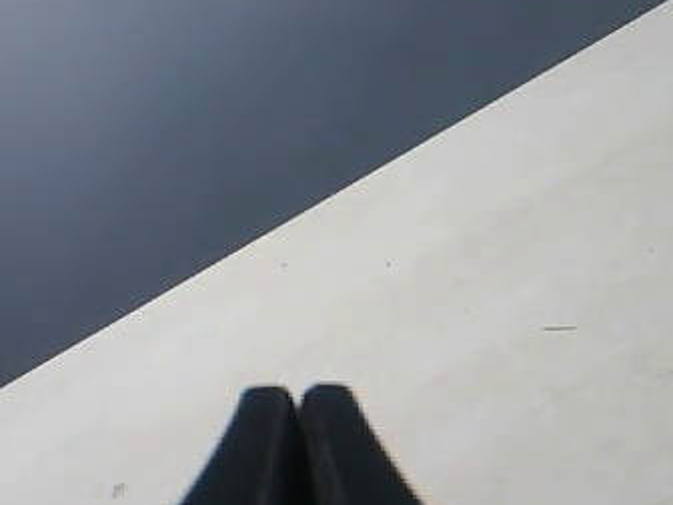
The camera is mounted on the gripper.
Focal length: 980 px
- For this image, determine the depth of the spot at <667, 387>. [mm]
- 406 mm
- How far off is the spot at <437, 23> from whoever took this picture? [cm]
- 100 cm
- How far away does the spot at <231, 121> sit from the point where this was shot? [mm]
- 975 mm
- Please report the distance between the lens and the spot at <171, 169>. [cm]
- 98 cm
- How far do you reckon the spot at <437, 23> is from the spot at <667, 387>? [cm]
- 66 cm
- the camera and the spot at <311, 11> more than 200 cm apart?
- no
